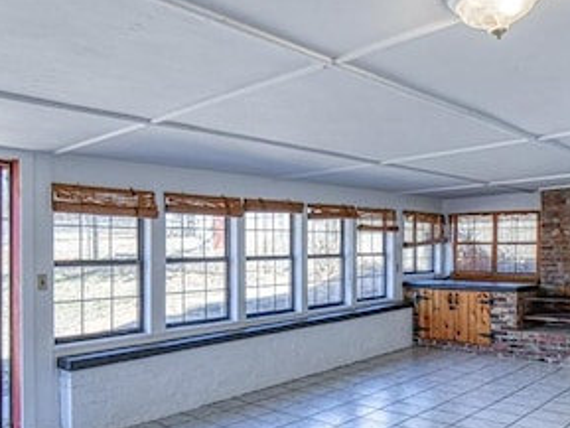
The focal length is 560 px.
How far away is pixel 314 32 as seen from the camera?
2.17 meters

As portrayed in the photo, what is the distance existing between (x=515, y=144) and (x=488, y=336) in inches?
164

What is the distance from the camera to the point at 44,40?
6.87 feet

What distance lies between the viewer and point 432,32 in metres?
2.22

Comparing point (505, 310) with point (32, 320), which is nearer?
point (32, 320)

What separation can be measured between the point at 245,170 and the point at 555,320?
4969mm

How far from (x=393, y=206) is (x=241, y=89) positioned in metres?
6.04

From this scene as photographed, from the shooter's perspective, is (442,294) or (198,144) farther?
(442,294)

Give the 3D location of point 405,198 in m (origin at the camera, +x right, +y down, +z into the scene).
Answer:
(1.75, -0.20, 8.85)

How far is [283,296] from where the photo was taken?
682cm

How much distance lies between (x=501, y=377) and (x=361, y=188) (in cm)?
285

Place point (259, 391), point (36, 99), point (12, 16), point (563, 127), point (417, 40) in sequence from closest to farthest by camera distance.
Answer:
point (12, 16) → point (417, 40) → point (36, 99) → point (563, 127) → point (259, 391)

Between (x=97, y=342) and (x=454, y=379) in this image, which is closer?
(x=97, y=342)

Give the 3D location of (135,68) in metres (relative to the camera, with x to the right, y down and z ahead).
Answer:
(-0.67, -0.63, 2.45)

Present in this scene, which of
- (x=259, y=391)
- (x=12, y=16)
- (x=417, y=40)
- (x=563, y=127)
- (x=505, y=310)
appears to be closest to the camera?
(x=12, y=16)

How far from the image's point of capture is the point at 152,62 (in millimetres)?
2380

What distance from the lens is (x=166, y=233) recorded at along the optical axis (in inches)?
212

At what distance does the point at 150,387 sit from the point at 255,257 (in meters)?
2.10

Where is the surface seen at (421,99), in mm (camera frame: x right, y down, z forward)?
(694, -593, 3157)

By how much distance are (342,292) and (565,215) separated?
3.15m

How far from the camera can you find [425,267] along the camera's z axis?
9710 mm

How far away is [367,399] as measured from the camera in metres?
5.67

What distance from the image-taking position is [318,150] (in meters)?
4.64
